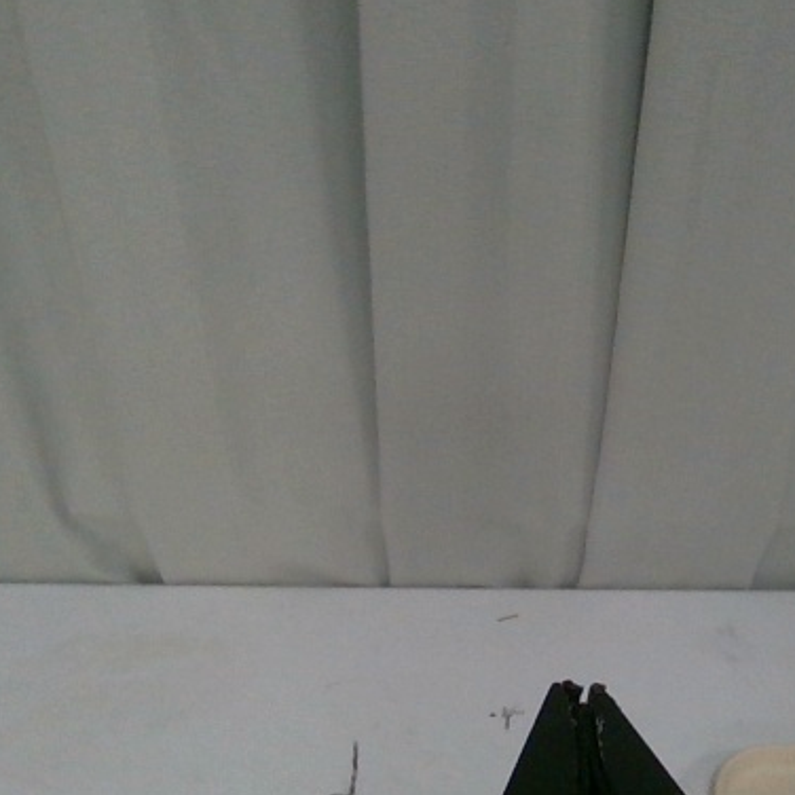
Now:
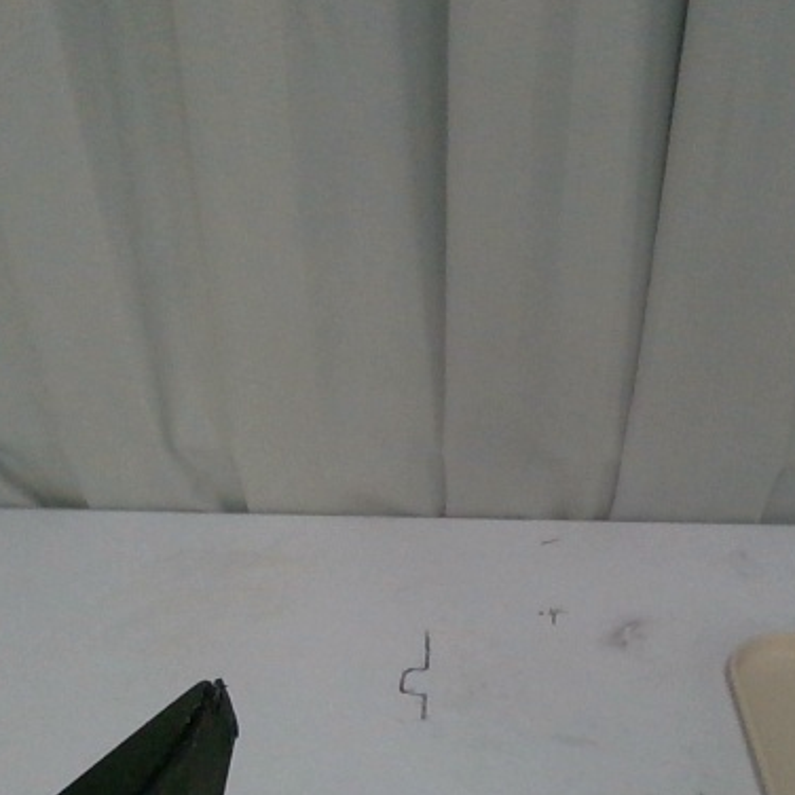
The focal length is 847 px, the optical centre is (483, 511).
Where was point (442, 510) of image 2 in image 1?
[386, 579]
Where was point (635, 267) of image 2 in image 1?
[598, 307]
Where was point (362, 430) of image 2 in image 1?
[284, 494]
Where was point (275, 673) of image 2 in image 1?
out of view
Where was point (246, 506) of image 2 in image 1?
[159, 576]
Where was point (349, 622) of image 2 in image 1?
[265, 729]
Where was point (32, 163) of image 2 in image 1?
out of view
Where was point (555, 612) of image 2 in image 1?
[509, 712]
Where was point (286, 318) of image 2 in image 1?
[183, 370]
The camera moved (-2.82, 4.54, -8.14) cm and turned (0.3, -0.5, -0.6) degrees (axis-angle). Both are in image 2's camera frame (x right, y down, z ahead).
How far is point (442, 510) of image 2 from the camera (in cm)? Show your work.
Same point in image 1: (386, 579)
Lens distortion: small
With the camera's turn undone = (386, 579) rotated by (-0.3, 0.5, 0.6) degrees = (393, 582)
Parallax in y = 582 - 510 = 72 px
Pixels from centre = 582 - 511 = 71 px
Depth = (focal length * move down - pixels from centre * move ahead) / parallax = (847 * 4.54 - 71 * (-8.14)) / 72 = (3845.38 - (-577.94)) / 72 = 4423.32 / 72 = 61.4 cm
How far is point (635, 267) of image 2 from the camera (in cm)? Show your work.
Same point in image 1: (598, 307)
Lens distortion: small
With the camera's turn undone = (598, 307) rotated by (-0.3, 0.5, 0.6) degrees = (607, 313)
Parallax in y = 313 - 267 = 46 px
Pixels from centre = 313 - 511 = -198 px
Depth = (focal length * move down - pixels from centre * move ahead) / parallax = (847 * 4.54 - (-198) * (-8.14)) / 46 = (3845.38 - 1611.72) / 46 = 2233.66 / 46 = 48.6 cm
